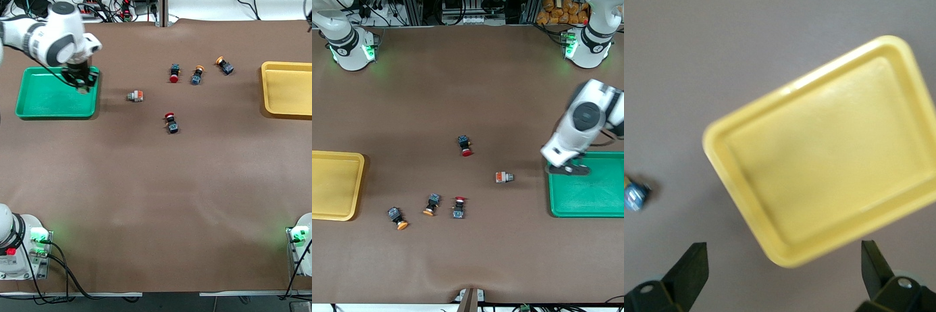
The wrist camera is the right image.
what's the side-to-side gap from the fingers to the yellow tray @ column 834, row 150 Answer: 6.5 cm right.
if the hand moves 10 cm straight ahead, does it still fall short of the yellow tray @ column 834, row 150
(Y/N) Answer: Y.
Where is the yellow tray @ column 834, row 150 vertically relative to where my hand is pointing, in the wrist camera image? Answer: 3.0 cm up.
